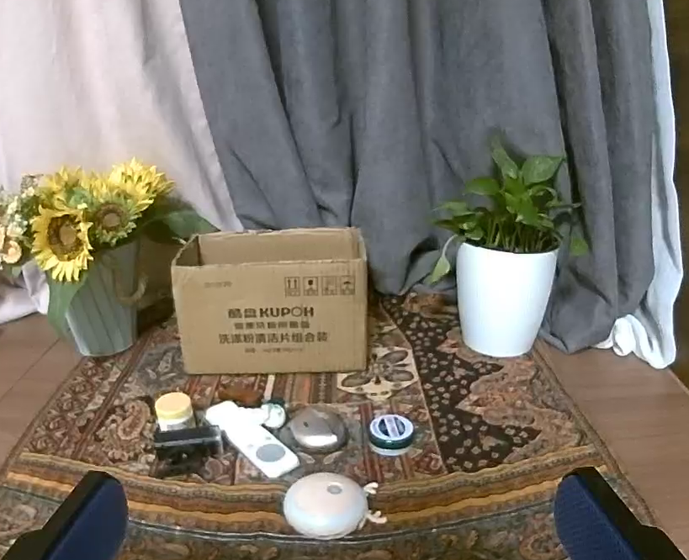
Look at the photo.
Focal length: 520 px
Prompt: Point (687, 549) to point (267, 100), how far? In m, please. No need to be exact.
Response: approx 0.73 metres

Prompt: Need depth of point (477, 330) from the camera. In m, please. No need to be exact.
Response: Its depth is about 0.68 metres.

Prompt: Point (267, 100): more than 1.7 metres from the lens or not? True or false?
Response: False.

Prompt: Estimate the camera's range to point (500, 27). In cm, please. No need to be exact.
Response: About 61 centimetres.

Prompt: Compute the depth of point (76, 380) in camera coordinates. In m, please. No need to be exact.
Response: It's roughly 0.63 metres from the lens.

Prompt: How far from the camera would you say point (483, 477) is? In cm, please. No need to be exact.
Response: I'd say 46 centimetres.

